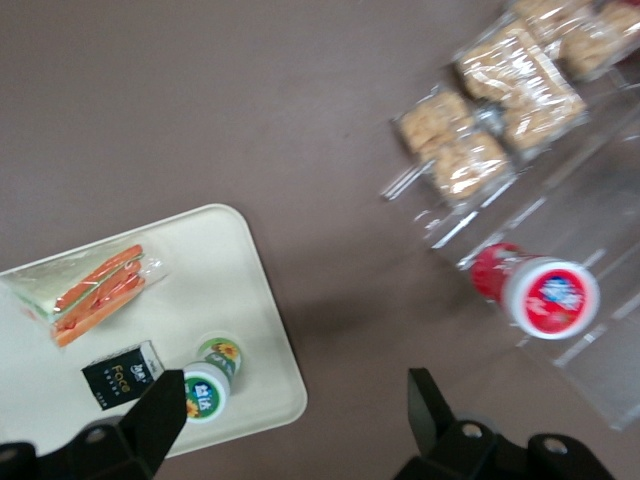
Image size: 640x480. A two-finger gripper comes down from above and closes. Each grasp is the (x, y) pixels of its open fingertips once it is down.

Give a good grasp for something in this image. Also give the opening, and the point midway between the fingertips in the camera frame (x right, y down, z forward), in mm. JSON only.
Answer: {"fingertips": [[115, 341], [144, 396]], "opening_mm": 73, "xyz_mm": [-223, 148, 439]}

